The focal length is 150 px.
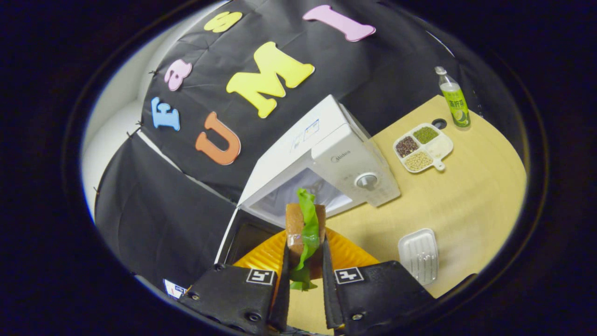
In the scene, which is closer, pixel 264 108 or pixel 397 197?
pixel 397 197

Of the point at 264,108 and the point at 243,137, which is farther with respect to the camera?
the point at 243,137

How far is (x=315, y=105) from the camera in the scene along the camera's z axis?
57.7cm

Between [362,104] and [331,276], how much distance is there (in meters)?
0.644

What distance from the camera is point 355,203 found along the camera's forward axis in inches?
14.37

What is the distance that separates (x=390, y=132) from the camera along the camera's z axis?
0.444m

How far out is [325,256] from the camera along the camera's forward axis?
0.276 ft

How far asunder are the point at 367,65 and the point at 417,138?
372 millimetres

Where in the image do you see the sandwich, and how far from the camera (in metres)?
[304, 224], 0.112 metres

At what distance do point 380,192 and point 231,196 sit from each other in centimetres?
113.8

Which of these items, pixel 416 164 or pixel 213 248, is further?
pixel 213 248

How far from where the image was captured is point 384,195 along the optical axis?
0.921 feet

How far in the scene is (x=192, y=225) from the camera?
0.780m

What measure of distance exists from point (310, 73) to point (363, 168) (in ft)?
1.675

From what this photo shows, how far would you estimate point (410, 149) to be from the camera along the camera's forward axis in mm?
333

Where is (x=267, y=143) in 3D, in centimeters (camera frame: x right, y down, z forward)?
(-17.0, -16.6, 75.0)

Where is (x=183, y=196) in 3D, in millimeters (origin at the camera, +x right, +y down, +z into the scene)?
(-756, 183, 738)

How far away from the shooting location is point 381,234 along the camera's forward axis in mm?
277
